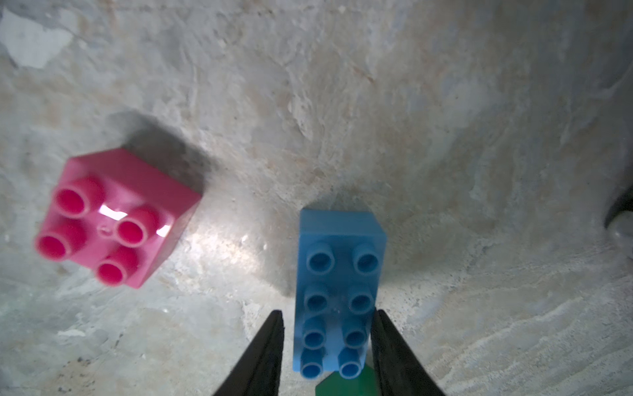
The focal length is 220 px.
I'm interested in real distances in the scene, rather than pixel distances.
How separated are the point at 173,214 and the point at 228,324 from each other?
68mm

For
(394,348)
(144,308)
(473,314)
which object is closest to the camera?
(394,348)

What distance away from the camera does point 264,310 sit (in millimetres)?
111

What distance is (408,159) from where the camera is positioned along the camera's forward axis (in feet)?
0.308

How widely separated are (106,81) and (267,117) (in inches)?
2.12

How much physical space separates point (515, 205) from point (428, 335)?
3.17 inches

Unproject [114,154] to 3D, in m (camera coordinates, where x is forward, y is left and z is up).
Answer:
(0.075, 0.069, 0.013)

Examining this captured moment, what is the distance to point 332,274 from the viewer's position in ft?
0.265

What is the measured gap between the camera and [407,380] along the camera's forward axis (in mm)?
61

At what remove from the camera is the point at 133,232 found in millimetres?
68

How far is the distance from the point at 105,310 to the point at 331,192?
0.380 feet

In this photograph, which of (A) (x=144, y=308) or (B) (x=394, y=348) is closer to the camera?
(B) (x=394, y=348)

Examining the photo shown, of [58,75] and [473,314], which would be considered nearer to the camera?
[58,75]

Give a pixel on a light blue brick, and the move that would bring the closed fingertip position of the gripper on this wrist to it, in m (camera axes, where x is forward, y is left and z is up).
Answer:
(338, 291), offset (-0.012, -0.006, 0.017)

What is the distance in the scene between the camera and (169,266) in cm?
9.8

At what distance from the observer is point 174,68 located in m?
0.075

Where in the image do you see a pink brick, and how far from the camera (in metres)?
(112, 226), 0.068 metres

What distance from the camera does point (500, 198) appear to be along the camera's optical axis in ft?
0.342

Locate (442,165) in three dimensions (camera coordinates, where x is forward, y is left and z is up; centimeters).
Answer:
(9.6, -5.3, 1.2)
